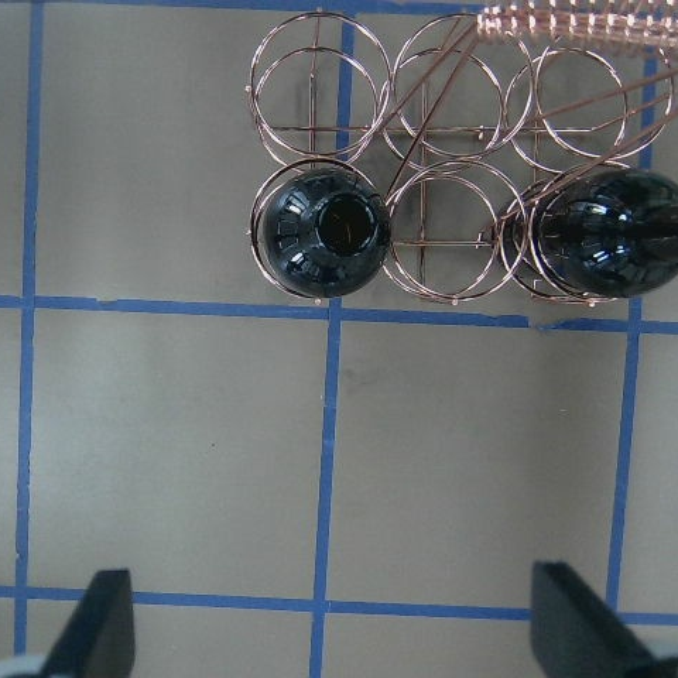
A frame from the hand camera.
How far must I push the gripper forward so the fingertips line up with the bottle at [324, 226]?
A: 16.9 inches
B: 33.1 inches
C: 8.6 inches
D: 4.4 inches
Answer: D: 4.4 inches
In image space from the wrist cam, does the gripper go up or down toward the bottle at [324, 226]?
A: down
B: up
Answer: B: up
